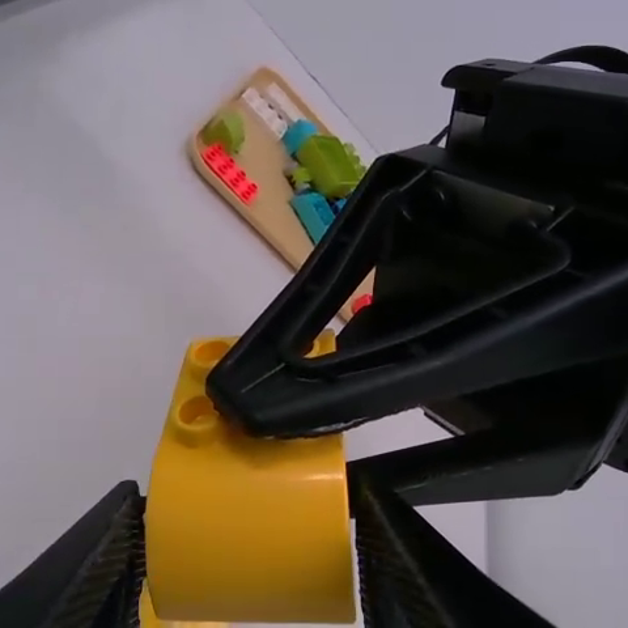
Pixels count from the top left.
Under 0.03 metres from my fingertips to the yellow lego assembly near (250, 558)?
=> yep
